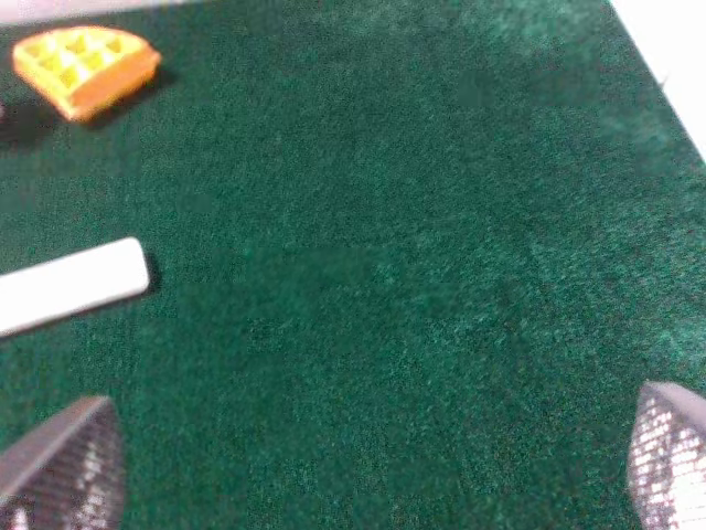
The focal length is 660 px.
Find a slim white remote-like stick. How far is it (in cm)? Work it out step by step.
Location: (67, 286)
Edges: (61, 258), (77, 313)
Size in the image = sqrt((77 - 61)**2 + (313 - 258)**2) = 57 px
Physical size ~ 4.1 cm
Depth = focal length * physical size / size in the image = 660 * 4.1 / 57 = 47.5 cm
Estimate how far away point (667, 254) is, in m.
0.451
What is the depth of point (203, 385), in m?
0.413
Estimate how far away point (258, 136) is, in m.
0.523
